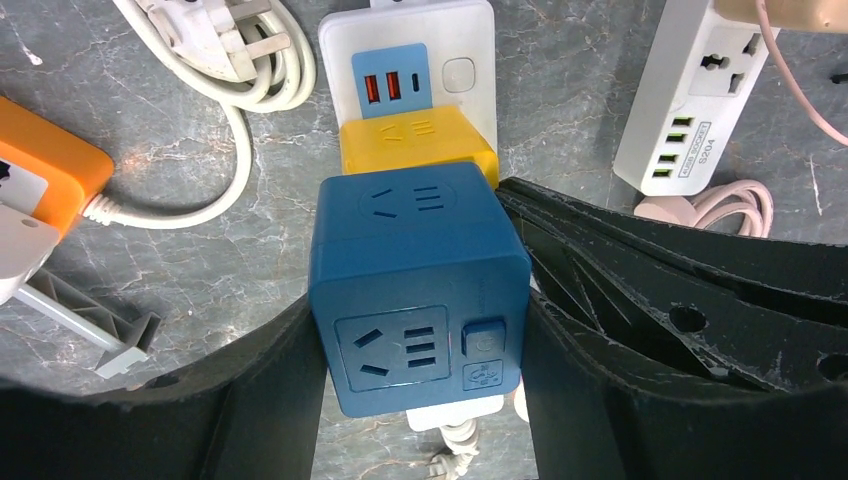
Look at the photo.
From the camera's angle, does the white power strip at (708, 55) head right if it's pushed away from the blue cube plug? Yes
If the camera's view of one object were obstructed by the other after lining them up, which would be getting obstructed, the white power strip or the blue cube plug? The white power strip
If you convert top-origin pixel y to y-up coordinates using y' = height - y, which has the smaller y', the blue cube plug or the white power strip? The blue cube plug
To get the blue cube plug sliding away from the white power strip, which side of it do I hit, left or right, camera view? Right
If someone denied that the blue cube plug is nearer the camera than the white power strip, would they be right or wrong? Wrong
